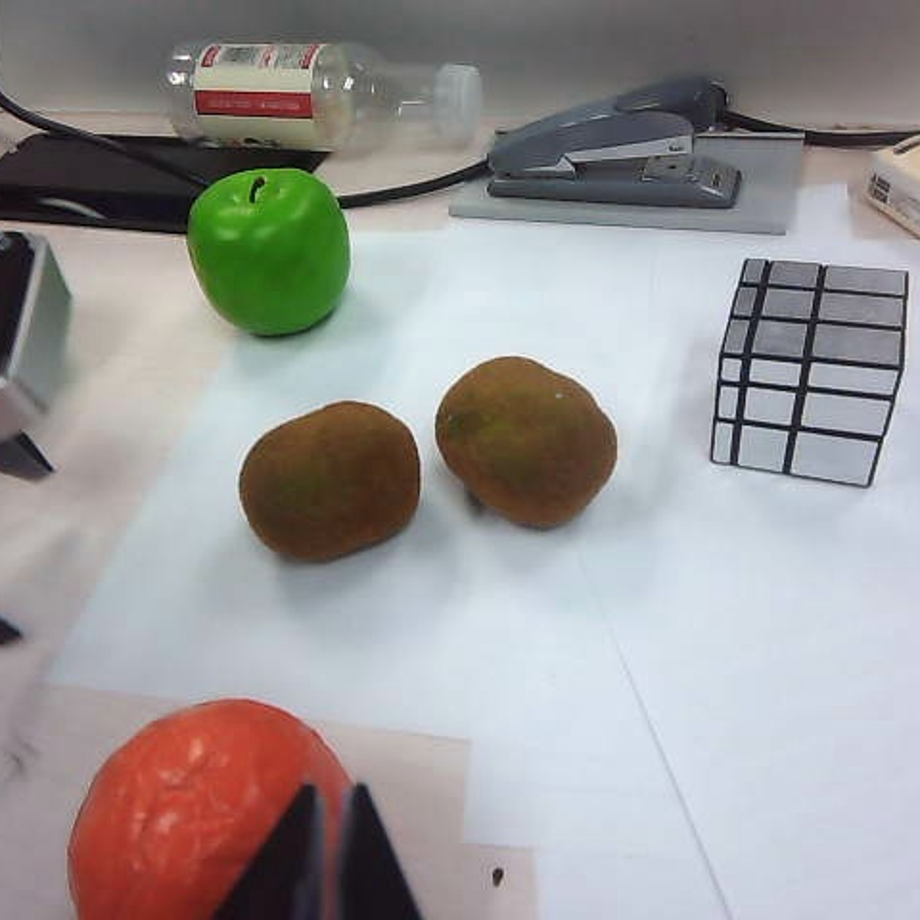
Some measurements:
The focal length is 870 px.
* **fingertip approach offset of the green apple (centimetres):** 33.7
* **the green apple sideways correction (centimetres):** 6.5 to the left
